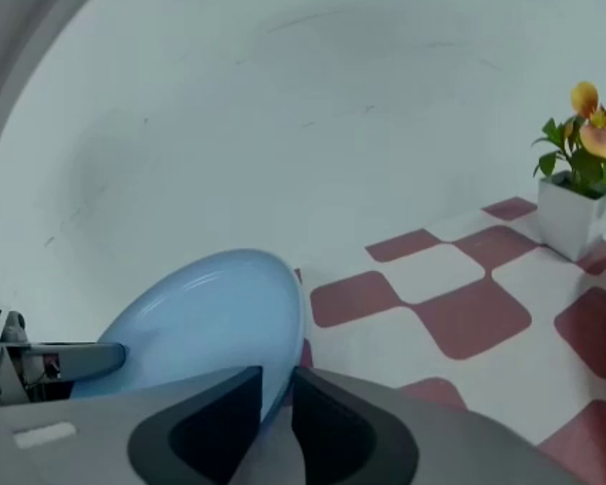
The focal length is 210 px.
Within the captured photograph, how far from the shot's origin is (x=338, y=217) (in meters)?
0.33

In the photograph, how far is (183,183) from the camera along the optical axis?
306 mm

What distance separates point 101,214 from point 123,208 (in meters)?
0.07

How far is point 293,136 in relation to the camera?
285 mm

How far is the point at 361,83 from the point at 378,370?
33.0 centimetres

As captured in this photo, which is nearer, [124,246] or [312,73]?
[312,73]

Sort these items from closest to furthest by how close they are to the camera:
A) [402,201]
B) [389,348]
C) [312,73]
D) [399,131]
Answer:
[389,348] < [312,73] < [399,131] < [402,201]

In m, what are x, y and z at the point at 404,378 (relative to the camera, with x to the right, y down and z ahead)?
(0.071, 0.091, 0.125)

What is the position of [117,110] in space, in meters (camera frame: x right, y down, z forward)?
(-0.294, -0.227, 0.250)

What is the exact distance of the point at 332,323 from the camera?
0.19 meters

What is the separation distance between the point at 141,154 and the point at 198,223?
0.15 metres

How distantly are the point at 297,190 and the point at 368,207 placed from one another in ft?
0.36

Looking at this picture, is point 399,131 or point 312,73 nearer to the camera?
point 312,73

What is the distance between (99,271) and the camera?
374mm

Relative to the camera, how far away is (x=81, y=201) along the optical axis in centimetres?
30.8

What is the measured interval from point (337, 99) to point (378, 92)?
5.8cm

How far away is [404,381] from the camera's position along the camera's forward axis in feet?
0.40

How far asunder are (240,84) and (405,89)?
0.23m

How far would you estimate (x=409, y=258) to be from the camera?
0.23m

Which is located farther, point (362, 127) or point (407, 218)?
point (407, 218)

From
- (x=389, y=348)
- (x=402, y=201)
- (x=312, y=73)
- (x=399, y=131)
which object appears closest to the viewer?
(x=389, y=348)

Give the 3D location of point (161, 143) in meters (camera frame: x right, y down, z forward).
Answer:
(-0.215, -0.160, 0.280)

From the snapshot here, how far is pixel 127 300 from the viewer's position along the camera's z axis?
0.40 m
